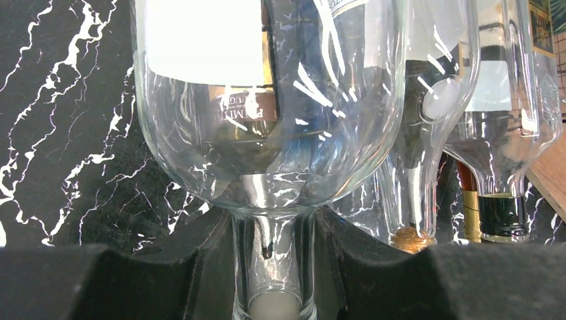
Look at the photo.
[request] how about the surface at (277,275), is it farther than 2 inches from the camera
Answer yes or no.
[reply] Yes.
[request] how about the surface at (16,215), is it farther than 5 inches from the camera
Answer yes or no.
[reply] Yes.
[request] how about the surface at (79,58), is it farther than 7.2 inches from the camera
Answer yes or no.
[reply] Yes.
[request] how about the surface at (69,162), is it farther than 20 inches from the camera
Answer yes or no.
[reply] No.
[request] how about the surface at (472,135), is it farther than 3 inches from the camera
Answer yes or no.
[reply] Yes.
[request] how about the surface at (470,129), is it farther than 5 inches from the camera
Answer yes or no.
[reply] Yes.
